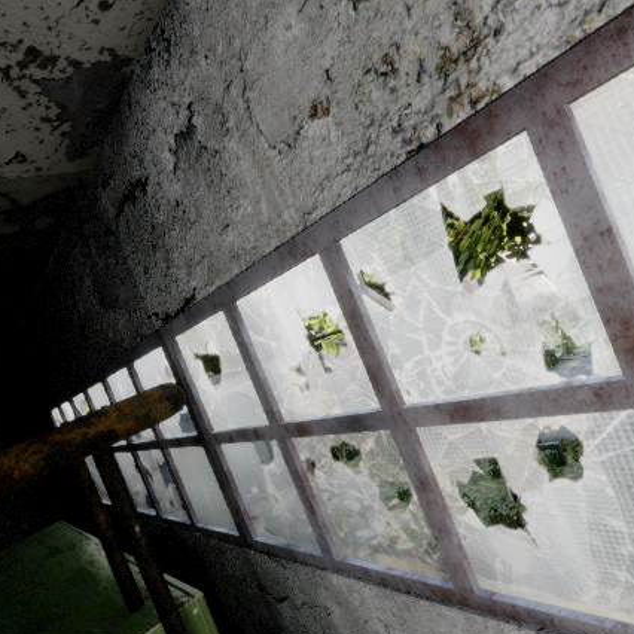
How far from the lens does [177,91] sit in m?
3.40

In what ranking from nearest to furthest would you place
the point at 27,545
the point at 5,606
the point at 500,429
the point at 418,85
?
the point at 418,85, the point at 5,606, the point at 27,545, the point at 500,429

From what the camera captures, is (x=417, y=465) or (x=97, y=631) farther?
(x=97, y=631)

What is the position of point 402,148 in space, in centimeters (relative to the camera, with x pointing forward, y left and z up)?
(230, -39, 78)

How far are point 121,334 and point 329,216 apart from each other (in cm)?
384

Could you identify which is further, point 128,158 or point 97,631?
point 128,158

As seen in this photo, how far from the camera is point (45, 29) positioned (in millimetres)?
2961

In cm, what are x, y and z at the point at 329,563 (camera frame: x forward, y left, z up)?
(386, -10, -205)

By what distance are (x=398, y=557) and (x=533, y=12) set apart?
628cm

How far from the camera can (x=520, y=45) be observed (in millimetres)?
1864

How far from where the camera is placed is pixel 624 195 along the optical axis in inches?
808

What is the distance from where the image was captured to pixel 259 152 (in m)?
2.99

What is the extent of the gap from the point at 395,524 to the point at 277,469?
245 inches

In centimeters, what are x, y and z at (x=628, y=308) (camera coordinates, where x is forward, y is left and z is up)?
(189, -115, 2)

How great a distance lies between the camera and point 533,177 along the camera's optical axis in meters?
5.44

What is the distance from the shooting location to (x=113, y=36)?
3288mm

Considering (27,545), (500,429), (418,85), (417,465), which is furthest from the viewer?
(500,429)

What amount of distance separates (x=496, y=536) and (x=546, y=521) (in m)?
0.86

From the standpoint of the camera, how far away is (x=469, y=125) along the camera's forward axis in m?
2.11

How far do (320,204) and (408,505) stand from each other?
8.78m

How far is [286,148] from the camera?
111 inches

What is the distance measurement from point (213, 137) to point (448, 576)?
10.8 ft

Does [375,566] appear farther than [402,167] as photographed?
Yes
